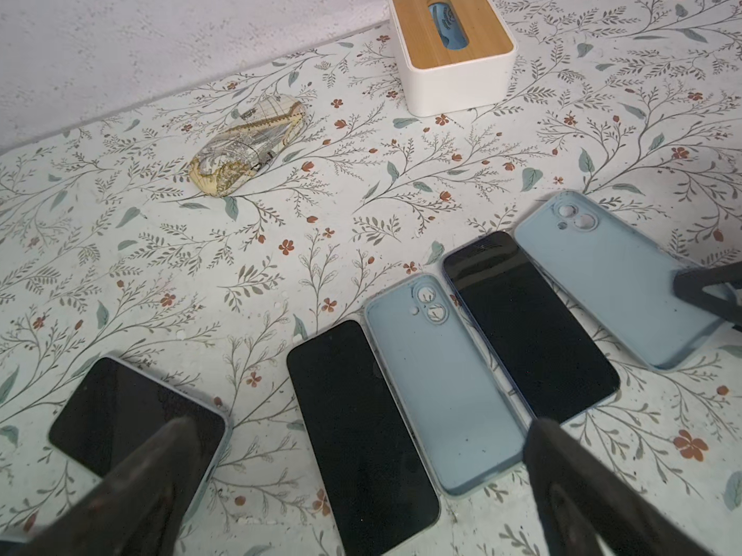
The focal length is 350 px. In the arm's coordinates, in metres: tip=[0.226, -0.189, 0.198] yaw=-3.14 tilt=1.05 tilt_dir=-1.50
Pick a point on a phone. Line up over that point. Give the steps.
Phone: pixel (382, 495)
Where the gripper would land: (391, 469)
Offset right in the picture ≈ -0.007 m
Offset up in the picture ≈ -0.014 m
Picture right, in the arm's axes = (cos(yaw), sin(yaw)) = (cos(-3.14), sin(-3.14)) = (-1.000, -0.002)
Picture up, in the arm's axes = (-sin(yaw), cos(yaw)) = (0.002, -1.000)
Move = offset right × picture right + offset up × picture up = -0.007 × (-1.000, -0.002) + (-0.014) × (0.002, -1.000) = (0.007, 0.014) m
New position = tip + move = (0.226, -0.189) + (0.007, 0.014) = (0.233, -0.175) m
Distance to move = √(0.007² + 0.014²) = 0.016 m
Lined up before the move (within 0.02 m)? 0.016 < 0.02, so yes
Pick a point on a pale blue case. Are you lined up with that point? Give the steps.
Pale blue case: pixel (455, 405)
Where the gripper would land: (391, 469)
Offset right in the picture ≈ 0.051 m
Offset up in the picture ≈ 0.039 m
Picture right, in the arm's axes = (cos(yaw), sin(yaw)) = (cos(-3.14), sin(-3.14)) = (-1.000, -0.002)
Picture up, in the arm's axes = (-sin(yaw), cos(yaw)) = (0.002, -1.000)
Move = offset right × picture right + offset up × picture up = 0.051 × (-1.000, -0.002) + 0.039 × (0.002, -1.000) = (-0.051, -0.039) m
New position = tip + move = (0.226, -0.189) + (-0.051, -0.039) = (0.175, -0.228) m
Distance to move = √((-0.051)² + (-0.039)²) = 0.064 m
Lined up (within 0.02 m)? 0.064 ≥ 0.02, so no
